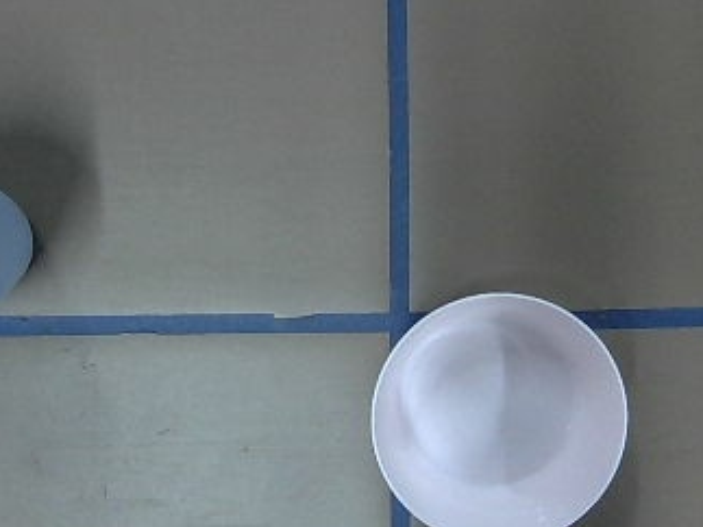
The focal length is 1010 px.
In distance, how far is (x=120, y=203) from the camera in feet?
1.67

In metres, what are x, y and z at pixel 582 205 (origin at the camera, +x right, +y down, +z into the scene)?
(0.115, -0.029, 0.500)

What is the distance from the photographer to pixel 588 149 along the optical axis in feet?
1.64

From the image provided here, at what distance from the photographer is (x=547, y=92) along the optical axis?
0.50 m

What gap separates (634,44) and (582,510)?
22.7 cm

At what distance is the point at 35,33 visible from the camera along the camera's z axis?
505mm

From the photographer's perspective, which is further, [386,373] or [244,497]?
[244,497]

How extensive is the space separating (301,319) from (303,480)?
3.24 inches

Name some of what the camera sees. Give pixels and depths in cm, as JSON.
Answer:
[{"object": "pale pink bowl", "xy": [501, 417], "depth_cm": 50.4}]

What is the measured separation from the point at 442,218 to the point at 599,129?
0.09 metres

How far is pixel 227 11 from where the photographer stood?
1.643ft

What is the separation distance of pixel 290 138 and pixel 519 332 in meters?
0.15

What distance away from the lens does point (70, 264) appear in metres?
0.51

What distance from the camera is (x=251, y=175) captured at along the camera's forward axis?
0.51m

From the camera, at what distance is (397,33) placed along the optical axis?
0.50 metres

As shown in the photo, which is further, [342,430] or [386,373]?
[342,430]

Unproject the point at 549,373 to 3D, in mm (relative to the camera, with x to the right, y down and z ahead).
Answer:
(99, 55, 499)
